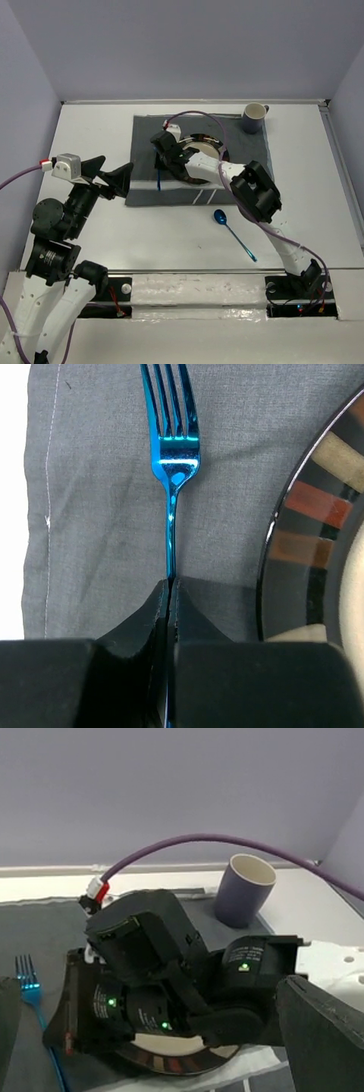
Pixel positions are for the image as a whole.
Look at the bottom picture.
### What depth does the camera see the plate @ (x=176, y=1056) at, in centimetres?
Approximately 53.1 cm.

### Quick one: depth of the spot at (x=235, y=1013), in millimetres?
Depth: 340 mm.

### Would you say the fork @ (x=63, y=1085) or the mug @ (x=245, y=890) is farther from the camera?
I'd go with the mug.

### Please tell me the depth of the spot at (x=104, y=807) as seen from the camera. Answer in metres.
About 0.749 m.

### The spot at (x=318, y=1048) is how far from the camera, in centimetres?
Close to 11.2 cm.

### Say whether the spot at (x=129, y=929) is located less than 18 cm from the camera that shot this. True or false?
false

